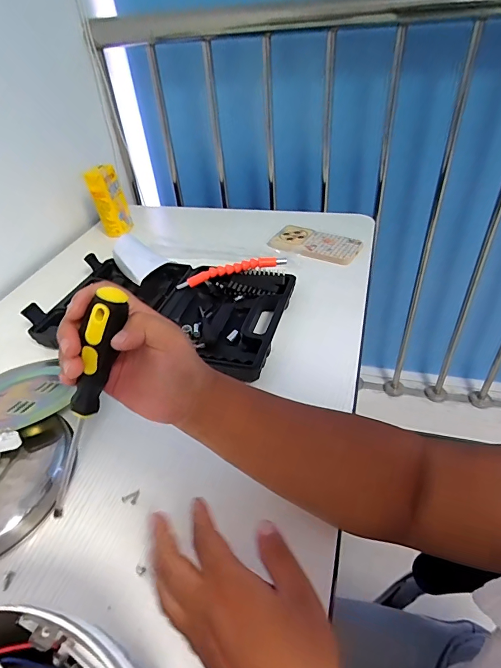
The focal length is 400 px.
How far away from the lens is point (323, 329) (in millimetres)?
788

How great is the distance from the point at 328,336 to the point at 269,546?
0.580 m

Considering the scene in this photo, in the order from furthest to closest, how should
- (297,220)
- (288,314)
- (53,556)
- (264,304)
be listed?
(297,220)
(288,314)
(264,304)
(53,556)

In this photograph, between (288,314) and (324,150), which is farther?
(324,150)

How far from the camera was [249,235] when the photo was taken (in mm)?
965

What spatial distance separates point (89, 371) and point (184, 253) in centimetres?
51.1

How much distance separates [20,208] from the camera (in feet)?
3.443

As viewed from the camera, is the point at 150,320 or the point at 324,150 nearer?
the point at 150,320

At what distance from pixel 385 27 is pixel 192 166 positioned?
0.498 m

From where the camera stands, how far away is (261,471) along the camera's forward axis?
32.1 cm

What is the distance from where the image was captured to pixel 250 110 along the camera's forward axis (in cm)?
87.2

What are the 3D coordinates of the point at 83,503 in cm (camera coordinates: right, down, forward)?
(-16.1, 16.4, 38.2)

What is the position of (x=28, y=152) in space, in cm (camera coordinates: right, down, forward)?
(-54.6, -44.7, 97.6)

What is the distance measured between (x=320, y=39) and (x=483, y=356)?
1.040 m

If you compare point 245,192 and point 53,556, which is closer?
point 53,556

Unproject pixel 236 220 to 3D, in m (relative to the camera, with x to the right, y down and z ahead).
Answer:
(-0.034, -0.268, 0.939)

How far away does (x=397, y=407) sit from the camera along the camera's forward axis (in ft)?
4.073

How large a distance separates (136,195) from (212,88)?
356mm

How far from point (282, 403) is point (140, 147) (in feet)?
3.237

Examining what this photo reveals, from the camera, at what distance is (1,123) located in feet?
3.057

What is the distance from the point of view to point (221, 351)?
0.502 meters

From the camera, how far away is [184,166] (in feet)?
3.290

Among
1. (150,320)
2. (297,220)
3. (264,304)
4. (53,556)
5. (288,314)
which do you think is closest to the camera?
(150,320)
